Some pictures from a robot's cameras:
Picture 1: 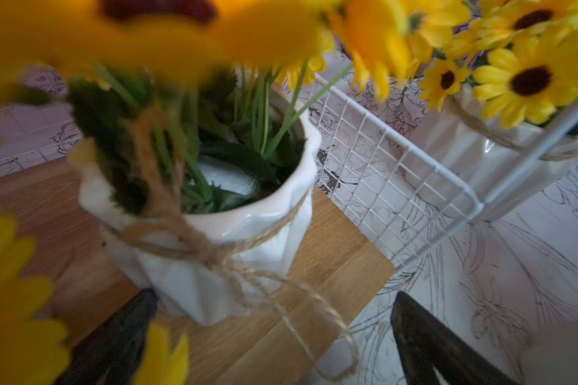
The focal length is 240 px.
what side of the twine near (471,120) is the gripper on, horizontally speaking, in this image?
left

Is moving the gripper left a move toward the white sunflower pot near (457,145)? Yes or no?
No

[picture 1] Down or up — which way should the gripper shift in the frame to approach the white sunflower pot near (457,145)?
up

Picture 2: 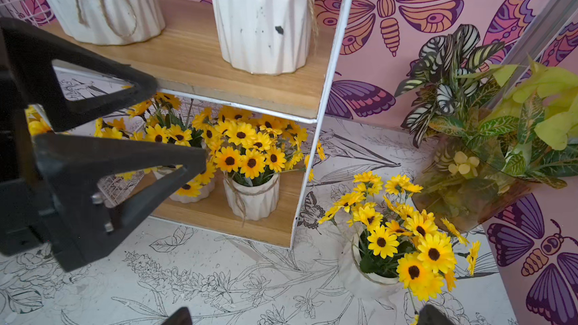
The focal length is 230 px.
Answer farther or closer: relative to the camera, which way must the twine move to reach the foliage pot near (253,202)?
farther

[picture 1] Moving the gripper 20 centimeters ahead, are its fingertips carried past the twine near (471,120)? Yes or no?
Yes

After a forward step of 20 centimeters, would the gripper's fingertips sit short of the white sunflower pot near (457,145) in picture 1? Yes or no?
No

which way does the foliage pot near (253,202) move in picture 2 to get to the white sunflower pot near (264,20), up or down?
up

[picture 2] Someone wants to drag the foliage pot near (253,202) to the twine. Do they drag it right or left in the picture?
left

